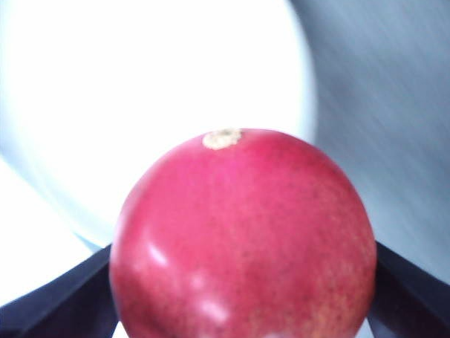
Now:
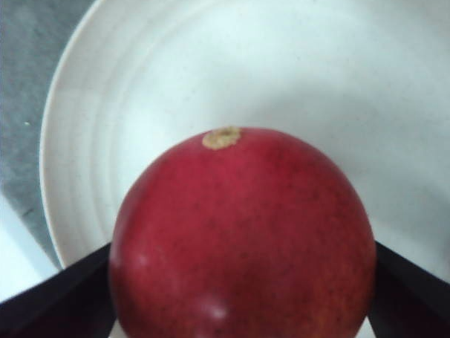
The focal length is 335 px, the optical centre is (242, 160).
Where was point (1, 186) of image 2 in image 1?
out of view
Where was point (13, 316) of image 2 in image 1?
on the gripper
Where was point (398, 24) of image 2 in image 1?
out of view
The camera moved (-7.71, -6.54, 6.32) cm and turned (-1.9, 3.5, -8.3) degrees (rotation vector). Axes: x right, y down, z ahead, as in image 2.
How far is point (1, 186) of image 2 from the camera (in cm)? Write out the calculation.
Same point in image 1: out of view, so can't triangulate
Depth ≈ 18.8 cm
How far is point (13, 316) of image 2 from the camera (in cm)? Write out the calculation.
Same point in image 1: it moves with the camera, so can't triangulate
Depth ≈ 7.0 cm
